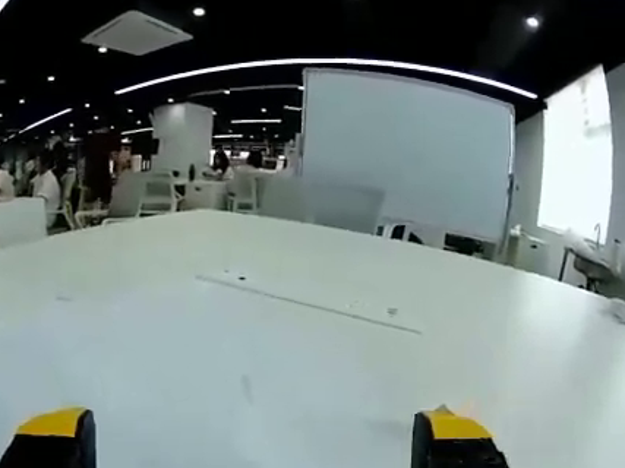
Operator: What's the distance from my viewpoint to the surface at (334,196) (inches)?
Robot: 43.1 in
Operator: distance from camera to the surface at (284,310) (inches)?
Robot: 13.1 in
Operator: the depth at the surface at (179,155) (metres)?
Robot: 4.563 m
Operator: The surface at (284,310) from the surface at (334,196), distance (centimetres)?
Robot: 80.0 cm
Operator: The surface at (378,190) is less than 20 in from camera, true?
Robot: no
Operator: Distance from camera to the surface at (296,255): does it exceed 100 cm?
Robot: no
